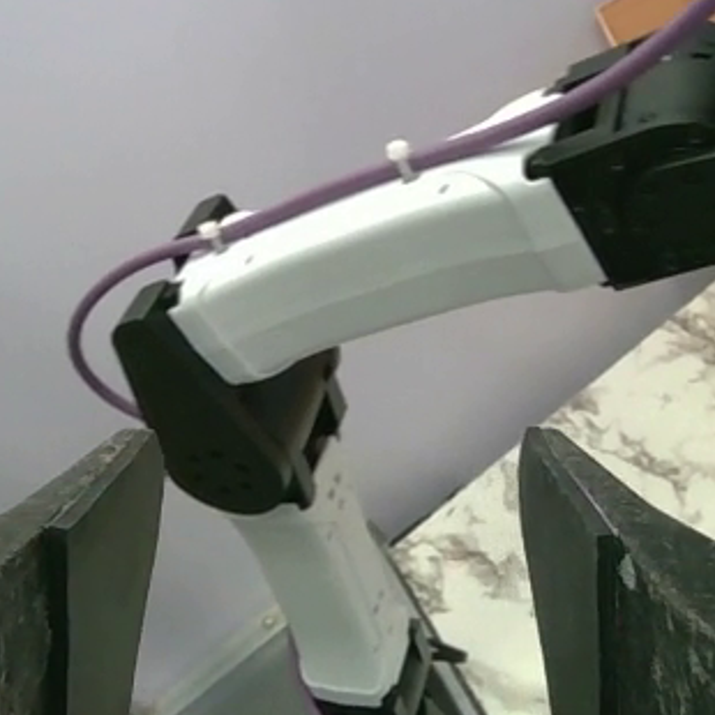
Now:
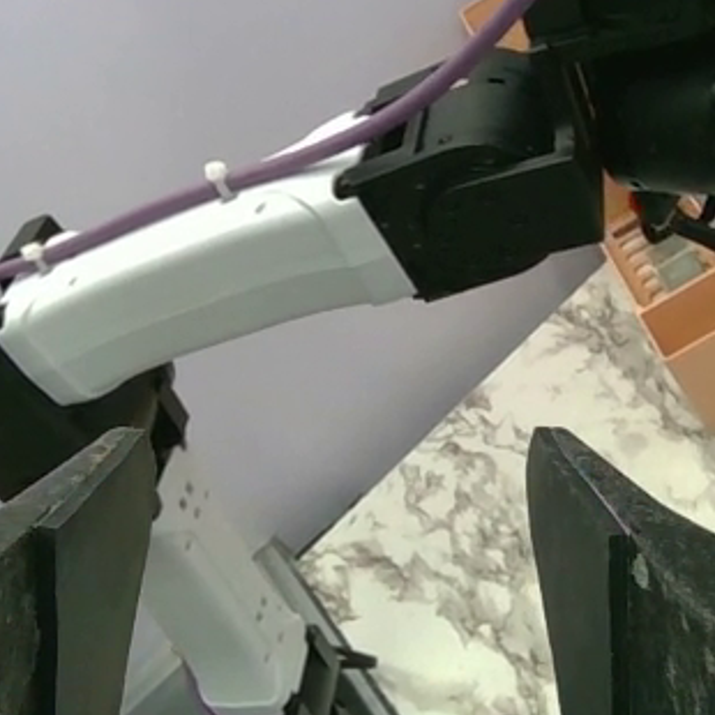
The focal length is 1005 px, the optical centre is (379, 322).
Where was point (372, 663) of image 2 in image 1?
[461, 657]
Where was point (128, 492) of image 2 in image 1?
on the gripper
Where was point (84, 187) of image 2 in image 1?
[211, 166]
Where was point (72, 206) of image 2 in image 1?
[199, 183]
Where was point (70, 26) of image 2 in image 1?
[209, 7]
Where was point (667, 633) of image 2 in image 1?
on the gripper
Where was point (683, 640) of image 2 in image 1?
on the gripper
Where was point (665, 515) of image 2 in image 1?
on the gripper
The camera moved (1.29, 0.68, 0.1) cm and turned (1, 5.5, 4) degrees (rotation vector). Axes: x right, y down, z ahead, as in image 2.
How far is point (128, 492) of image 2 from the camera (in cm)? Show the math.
Same point in image 1: it moves with the camera, so can't triangulate
Depth by eye ~ 13.1 cm
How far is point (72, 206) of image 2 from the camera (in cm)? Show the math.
Same point in image 1: (199, 183)
Lens distortion: small
Corrected for the turn = (199, 183) rotated by (-1, -5.5, -4) degrees = (89, 214)
Parallax in x = 89 - 72 = 17 px
Pixels from centre = 89 - 379 = -290 px
Depth = (focal length * move right - pixels from centre * move ahead) / parallax = (1005 * 1.29 - (-290) * 0.1) / 17 = (1296.45 - (-29)) / 17 = 1325.45 / 17 = 78.0 cm
